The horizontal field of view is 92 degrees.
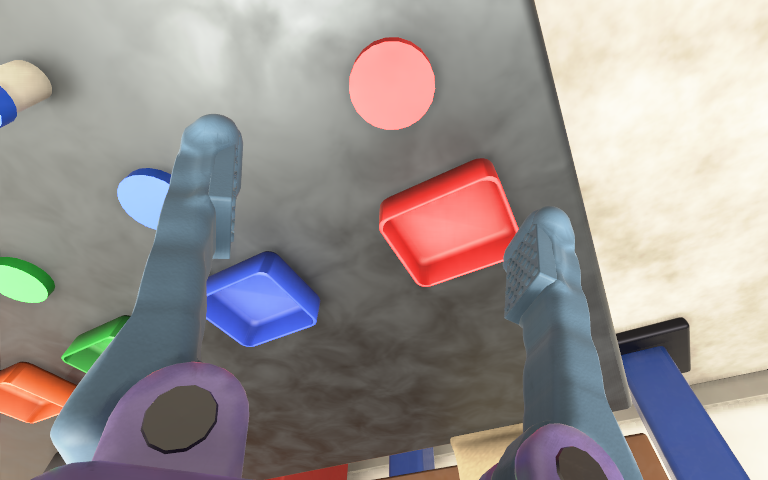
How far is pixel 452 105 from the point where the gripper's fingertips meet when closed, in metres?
0.133

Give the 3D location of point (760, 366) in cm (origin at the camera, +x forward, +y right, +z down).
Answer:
(192.7, 196.2, 65.9)

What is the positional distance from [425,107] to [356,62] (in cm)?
4.9

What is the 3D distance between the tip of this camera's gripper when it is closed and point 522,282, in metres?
0.055

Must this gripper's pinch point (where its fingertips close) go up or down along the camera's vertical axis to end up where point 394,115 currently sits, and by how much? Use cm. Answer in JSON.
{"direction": "up", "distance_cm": 6.3}

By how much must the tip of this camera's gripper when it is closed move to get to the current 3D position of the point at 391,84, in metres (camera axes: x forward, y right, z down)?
(0.087, 0.003, -0.077)

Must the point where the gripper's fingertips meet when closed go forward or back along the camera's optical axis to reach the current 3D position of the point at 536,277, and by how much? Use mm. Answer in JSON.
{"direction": "back", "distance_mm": 28}

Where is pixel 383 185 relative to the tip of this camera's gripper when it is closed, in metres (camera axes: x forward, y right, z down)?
(0.144, -0.002, -0.025)

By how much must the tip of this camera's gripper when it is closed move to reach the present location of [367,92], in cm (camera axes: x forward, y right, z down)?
(9.0, -1.1, -7.4)

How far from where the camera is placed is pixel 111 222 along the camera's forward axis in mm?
306

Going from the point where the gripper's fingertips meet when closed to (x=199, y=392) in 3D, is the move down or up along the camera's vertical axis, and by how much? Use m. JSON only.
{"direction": "down", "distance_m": 0.038}

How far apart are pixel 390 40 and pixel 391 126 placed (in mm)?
49

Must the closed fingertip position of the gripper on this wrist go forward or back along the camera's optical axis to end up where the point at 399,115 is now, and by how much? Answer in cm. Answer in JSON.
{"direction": "forward", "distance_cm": 9.9}

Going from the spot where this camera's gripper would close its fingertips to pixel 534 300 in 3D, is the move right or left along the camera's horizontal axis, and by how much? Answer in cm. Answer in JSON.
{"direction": "right", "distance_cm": 4.4}

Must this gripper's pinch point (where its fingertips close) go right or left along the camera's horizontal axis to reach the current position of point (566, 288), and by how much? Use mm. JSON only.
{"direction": "right", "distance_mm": 51}

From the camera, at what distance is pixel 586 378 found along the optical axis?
82mm

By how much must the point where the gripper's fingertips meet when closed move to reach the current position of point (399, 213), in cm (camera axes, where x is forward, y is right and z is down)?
(12.4, 1.0, -0.2)

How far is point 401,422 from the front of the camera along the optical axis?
0.540m

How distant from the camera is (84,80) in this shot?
0.762 ft

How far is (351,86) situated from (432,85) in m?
0.049
